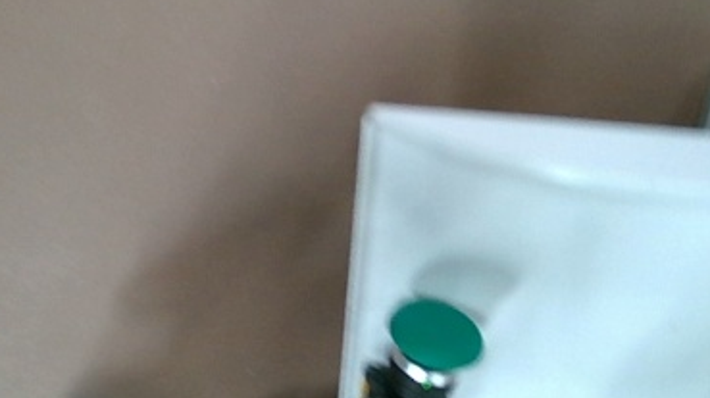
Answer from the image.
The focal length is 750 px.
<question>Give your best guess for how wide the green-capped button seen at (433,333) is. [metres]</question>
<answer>0.035 metres</answer>
